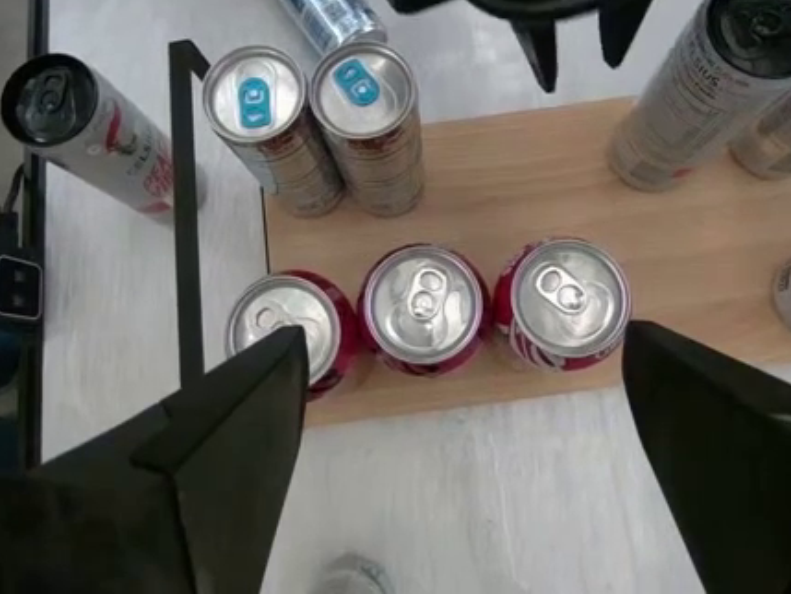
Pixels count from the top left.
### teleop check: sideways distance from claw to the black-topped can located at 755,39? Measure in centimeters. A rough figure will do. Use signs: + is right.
15

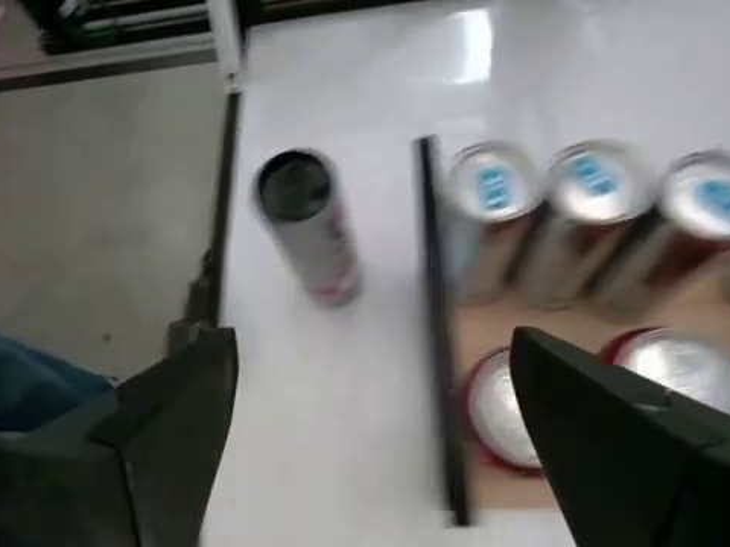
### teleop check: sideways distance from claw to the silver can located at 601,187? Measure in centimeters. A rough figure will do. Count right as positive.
13

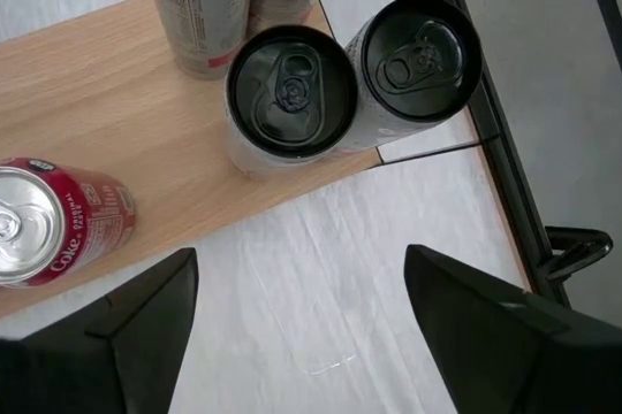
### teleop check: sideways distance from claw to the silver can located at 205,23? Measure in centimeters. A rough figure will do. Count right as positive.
-4

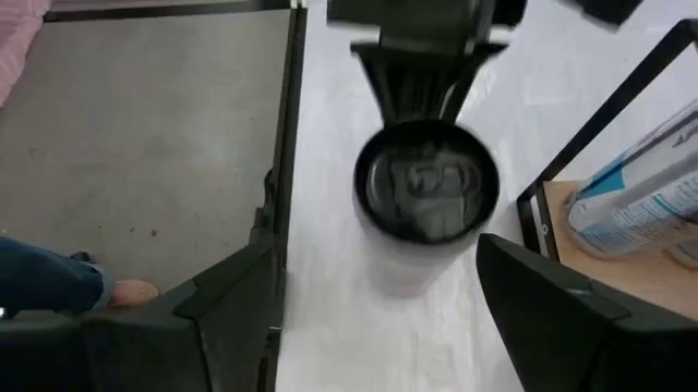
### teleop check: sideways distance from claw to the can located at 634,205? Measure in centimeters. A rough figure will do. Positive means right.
13

